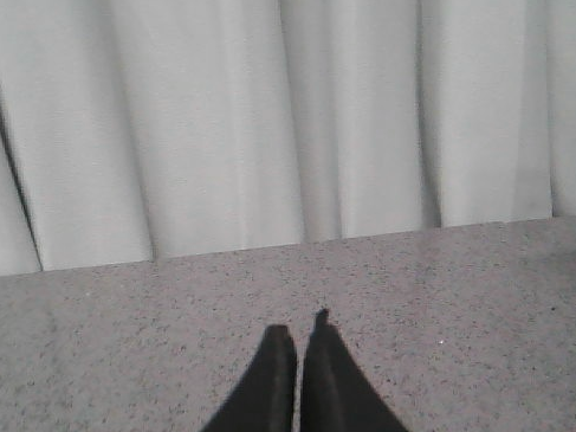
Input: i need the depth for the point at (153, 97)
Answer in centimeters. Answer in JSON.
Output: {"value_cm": 56.9}
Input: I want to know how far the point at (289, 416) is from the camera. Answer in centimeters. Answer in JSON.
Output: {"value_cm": 8.2}
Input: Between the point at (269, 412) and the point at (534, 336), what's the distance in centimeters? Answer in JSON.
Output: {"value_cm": 41.7}
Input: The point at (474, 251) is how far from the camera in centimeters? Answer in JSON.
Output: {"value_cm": 58.0}
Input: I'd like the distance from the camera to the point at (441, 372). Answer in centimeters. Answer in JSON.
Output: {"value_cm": 41.4}
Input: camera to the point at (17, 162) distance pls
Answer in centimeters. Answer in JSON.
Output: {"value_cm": 54.3}
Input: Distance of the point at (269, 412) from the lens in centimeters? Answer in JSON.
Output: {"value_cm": 8.1}
